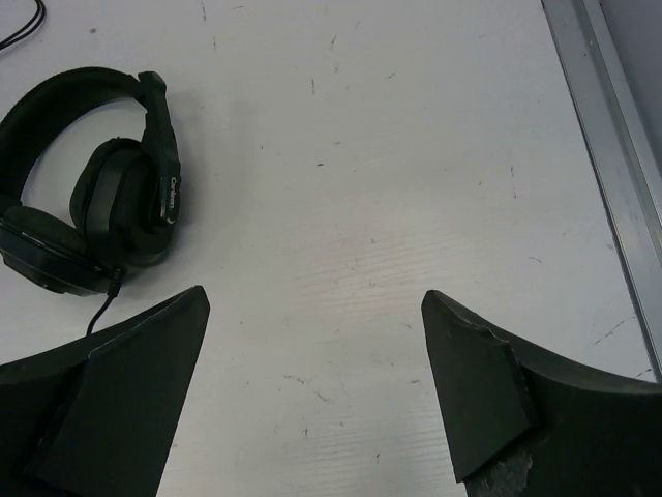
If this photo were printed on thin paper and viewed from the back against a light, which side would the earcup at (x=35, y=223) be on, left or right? right
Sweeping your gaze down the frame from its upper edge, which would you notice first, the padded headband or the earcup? the padded headband
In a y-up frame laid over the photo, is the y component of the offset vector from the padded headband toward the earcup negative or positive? negative
